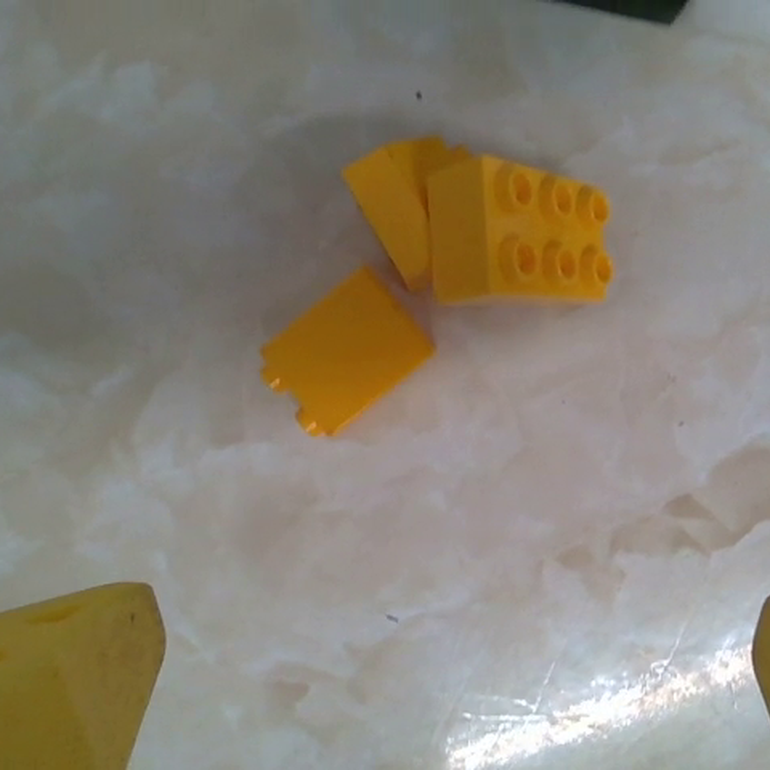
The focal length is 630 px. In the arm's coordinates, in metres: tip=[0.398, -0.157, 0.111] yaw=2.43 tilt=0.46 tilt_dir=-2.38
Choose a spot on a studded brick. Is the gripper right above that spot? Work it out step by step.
Studded brick: at (522, 233)
Where the gripper would land: (442, 506)
Gap right in the image ~ 0.017 m
Gap up in the image ~ 0.072 m
Image right, in the arm's axes = (cos(yaw), sin(yaw)) = (cos(2.43), sin(2.43)) = (-0.757, 0.653)
Image up, in the arm's axes = (-sin(yaw), cos(yaw)) = (-0.653, -0.757)
Move = gap right * image right + gap up * image up = 0.017 * (-0.757, 0.653) + 0.072 * (-0.653, -0.757) = (-0.060, -0.043) m
Goal = tip + move = (0.398, -0.157) + (-0.060, -0.043) = (0.338, -0.200) m
Distance to move = sqrt((-0.060)**2 + (-0.043)**2) = 0.074 m
Lined up (within 0.02 m)? 0.074 >= 0.02, so no
